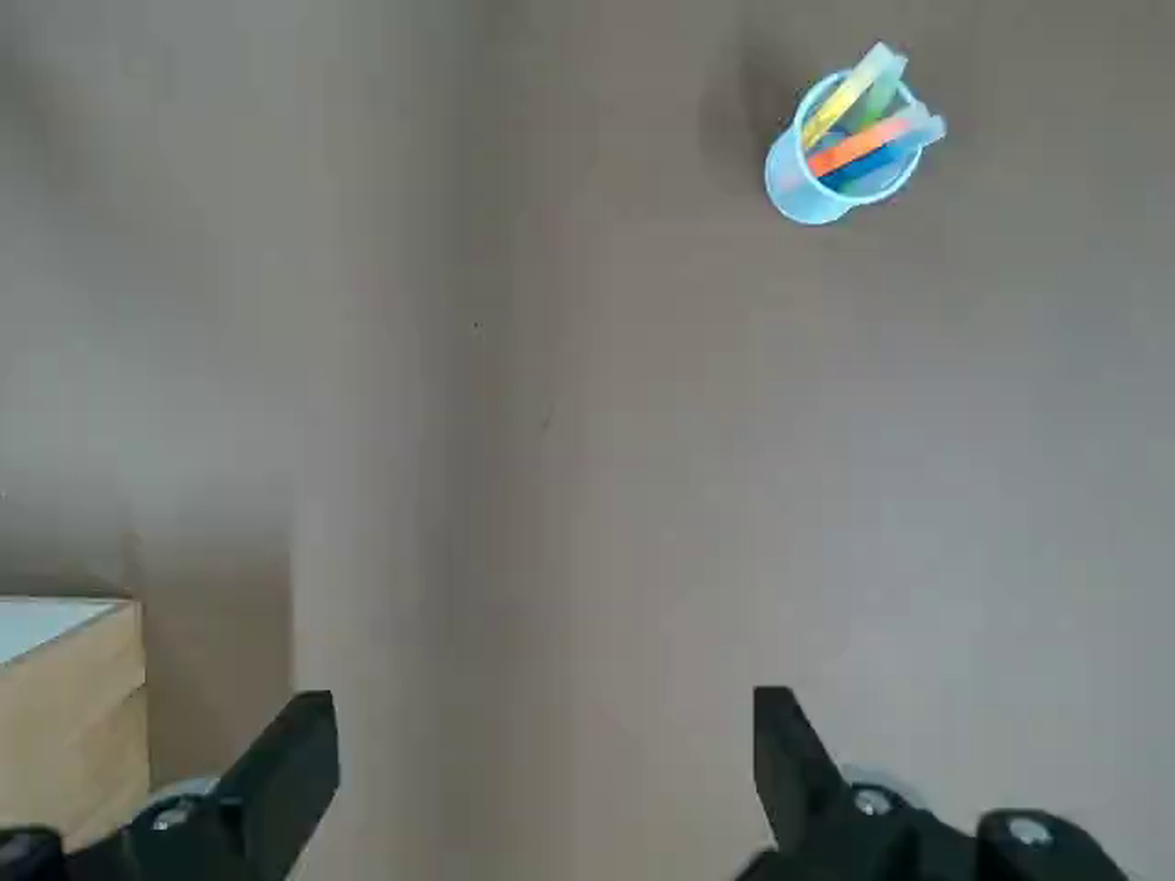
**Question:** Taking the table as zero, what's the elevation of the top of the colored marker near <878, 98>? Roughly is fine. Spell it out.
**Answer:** Eleven centimetres

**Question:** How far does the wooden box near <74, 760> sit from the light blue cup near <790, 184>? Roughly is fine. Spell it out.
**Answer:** Seventy-two centimetres

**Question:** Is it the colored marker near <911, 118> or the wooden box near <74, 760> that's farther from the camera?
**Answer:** The wooden box

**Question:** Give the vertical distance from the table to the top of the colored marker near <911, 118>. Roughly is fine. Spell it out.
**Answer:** Eleven centimetres

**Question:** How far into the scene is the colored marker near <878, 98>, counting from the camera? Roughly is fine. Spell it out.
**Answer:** Forty-nine centimetres

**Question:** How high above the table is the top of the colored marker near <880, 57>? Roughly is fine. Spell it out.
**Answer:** Twelve centimetres

